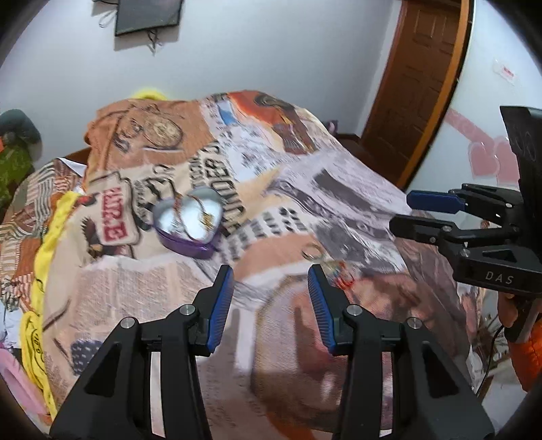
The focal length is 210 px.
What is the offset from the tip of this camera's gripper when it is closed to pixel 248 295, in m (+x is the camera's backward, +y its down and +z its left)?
(-0.046, 0.034, 0.020)

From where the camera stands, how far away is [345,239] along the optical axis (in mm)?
236

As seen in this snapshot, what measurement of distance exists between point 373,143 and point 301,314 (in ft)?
7.255

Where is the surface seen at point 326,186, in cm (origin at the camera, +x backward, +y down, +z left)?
(-34.1, -5.3, -9.2)

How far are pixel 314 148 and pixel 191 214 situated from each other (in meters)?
0.390

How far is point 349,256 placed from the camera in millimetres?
217

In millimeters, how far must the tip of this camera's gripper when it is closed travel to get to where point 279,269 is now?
68

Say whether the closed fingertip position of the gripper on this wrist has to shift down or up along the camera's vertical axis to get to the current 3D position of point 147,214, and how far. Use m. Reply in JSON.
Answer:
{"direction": "up", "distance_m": 0.041}

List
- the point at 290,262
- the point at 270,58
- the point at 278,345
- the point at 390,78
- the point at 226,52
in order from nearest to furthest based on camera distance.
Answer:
the point at 278,345
the point at 290,262
the point at 226,52
the point at 270,58
the point at 390,78

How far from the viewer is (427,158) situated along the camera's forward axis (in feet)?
3.158

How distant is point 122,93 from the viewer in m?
0.870

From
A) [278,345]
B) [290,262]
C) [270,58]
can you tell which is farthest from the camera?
[270,58]

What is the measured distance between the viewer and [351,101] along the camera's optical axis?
5.731 feet

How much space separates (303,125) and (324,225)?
48.8 centimetres

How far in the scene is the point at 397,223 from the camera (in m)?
0.133

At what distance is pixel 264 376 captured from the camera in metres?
0.117

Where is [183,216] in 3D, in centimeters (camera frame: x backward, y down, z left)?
(-25.4, -0.3, 11.5)

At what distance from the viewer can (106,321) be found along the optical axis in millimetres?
151

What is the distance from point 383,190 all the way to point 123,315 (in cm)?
45.9

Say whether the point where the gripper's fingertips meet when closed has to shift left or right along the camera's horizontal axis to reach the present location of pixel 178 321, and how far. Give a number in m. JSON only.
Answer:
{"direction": "left", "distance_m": 0.036}

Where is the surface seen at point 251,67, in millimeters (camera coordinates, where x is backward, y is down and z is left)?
(-1162, -1047, 141)

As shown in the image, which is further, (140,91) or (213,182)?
(140,91)

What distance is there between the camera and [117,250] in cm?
21.3

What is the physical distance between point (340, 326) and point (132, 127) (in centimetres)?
60.0

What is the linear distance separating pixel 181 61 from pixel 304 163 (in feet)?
3.922

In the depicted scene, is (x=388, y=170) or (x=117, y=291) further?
(x=388, y=170)

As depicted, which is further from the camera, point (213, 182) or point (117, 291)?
point (213, 182)
